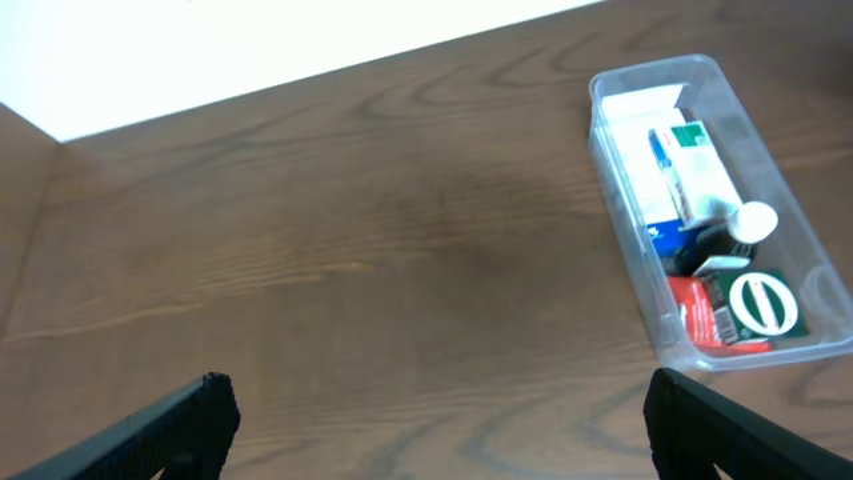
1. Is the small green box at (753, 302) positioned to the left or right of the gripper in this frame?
Pretty sure it's right.
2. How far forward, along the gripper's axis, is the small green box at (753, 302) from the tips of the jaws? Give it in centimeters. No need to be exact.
The small green box at (753, 302): 24 cm.
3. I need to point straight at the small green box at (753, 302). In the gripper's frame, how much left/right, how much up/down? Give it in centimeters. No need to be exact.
Go 28 cm right and 14 cm down.
